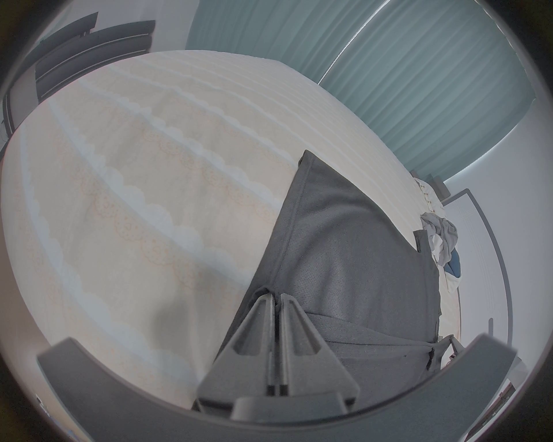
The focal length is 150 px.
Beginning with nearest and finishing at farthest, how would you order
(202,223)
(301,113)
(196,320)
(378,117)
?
(196,320) < (202,223) < (301,113) < (378,117)

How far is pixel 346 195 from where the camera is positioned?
0.653ft

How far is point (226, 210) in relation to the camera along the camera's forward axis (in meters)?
0.120

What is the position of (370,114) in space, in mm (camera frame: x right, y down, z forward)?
(876, -984, 1049)

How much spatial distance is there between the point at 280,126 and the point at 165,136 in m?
0.176

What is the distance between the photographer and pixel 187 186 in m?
0.112

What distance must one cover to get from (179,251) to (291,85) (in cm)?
62.2

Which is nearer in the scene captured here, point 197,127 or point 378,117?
point 197,127

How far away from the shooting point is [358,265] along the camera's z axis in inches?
6.23

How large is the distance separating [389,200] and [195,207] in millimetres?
419

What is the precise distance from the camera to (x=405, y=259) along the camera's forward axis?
0.233 meters

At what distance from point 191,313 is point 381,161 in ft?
2.298

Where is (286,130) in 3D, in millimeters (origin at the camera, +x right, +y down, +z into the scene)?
(19, -153, 227)

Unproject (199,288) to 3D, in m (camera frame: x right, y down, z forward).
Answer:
(-0.050, 0.044, 0.087)

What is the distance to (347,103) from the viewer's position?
41.59 inches

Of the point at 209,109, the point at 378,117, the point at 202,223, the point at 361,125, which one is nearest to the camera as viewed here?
the point at 202,223

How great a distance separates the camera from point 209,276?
0.093 m

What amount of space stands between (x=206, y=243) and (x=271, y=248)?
0.051 m

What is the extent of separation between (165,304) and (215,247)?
0.170 ft

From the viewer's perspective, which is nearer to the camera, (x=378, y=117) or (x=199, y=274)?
(x=199, y=274)

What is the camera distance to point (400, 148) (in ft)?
3.781

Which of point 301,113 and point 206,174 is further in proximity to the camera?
point 301,113

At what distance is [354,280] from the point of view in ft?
0.473
